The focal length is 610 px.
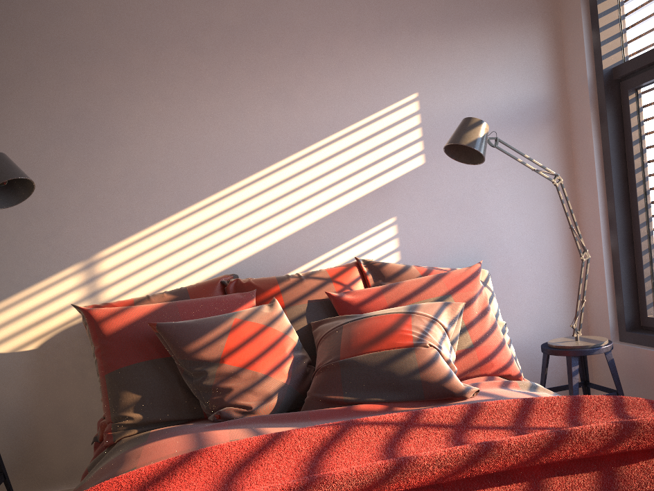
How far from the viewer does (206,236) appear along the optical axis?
3.10 meters

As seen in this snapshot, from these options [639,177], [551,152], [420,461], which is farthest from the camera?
[551,152]

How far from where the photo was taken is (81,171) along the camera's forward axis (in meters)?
3.00

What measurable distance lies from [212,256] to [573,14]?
7.61 ft

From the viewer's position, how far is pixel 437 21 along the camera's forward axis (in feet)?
11.1

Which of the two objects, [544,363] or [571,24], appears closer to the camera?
[544,363]

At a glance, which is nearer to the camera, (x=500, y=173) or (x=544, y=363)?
(x=544, y=363)

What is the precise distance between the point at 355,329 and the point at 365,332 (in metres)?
0.06

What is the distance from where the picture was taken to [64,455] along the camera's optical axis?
2.94 metres

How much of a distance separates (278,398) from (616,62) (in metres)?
2.51

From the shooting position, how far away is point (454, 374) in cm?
215

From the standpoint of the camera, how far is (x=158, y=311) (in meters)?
2.53

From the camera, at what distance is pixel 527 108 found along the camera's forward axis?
3.46m

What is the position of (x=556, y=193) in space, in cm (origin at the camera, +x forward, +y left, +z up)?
(348, -129, 29)

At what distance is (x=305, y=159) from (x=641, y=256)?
1.82 metres

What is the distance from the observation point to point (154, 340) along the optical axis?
7.92 feet

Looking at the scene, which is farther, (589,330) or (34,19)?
(589,330)

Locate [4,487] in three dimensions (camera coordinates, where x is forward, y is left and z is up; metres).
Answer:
(2.88, 1.56, -1.17)

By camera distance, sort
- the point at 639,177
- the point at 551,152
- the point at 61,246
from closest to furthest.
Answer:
the point at 61,246 → the point at 639,177 → the point at 551,152

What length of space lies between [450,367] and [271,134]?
5.12 feet

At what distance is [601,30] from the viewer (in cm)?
328

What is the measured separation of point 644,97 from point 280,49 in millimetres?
1862

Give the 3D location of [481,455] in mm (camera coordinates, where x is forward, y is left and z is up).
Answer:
(1237, -318, -430)
